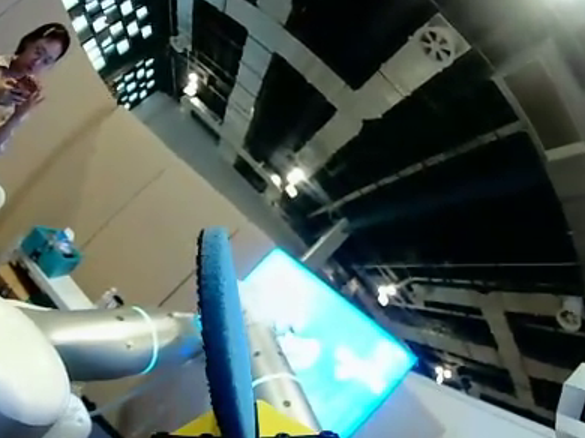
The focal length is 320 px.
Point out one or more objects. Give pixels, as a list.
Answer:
- insole (222, 347)

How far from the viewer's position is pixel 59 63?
67.49 inches

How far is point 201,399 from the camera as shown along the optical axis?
177.8 cm

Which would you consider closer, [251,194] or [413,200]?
[413,200]

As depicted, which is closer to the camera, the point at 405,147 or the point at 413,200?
the point at 405,147

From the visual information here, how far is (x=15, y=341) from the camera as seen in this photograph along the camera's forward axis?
0.12 meters

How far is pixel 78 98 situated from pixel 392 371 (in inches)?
114.85

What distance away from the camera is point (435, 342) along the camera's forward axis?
747.4 centimetres

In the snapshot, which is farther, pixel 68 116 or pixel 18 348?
pixel 68 116

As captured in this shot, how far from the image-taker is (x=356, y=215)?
7.41m

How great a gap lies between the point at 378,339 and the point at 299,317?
1.444 feet

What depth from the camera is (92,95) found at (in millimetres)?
2168

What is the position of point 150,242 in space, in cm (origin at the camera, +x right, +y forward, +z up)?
(-100.2, 209.7, -14.2)

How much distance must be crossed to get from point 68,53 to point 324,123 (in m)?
4.89

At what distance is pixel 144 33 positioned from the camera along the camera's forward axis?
6.22m

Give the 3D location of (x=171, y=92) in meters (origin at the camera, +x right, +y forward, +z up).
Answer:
(-3.396, 8.498, 3.936)

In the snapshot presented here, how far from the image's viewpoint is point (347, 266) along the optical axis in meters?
8.52

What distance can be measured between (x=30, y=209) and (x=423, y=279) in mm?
7433
